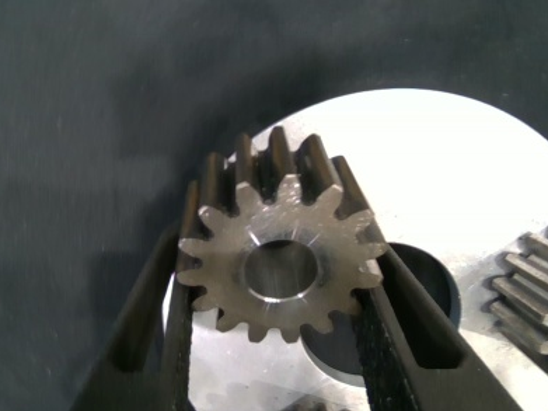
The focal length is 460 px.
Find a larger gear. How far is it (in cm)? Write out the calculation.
Pixel: (303, 190)
Endpoints: (191, 285), (359, 193)
Span in pixels = √((359 − 191)² + (285 − 193)²) = 192 px
True span ≈ 3.9 cm
Depth = focal length × true span / span in pixels = 460 × 3.9 / 192 = 9.3 cm
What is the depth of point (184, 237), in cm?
9.2
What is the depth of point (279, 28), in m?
0.125
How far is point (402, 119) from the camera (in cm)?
12.1
